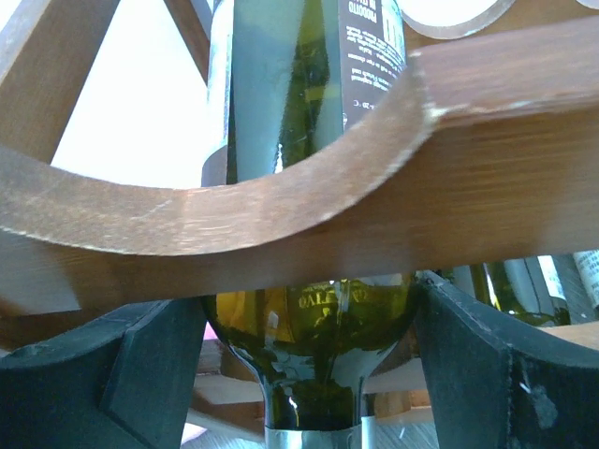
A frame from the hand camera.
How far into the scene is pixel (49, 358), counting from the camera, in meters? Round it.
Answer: approximately 0.06 m
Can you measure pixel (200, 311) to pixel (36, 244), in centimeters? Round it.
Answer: approximately 6 cm
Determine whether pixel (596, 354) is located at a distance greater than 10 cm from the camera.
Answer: no
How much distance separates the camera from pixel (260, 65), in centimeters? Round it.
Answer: approximately 12 cm
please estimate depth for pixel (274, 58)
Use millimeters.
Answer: approximately 119 mm
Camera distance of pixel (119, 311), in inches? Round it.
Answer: approximately 4 in
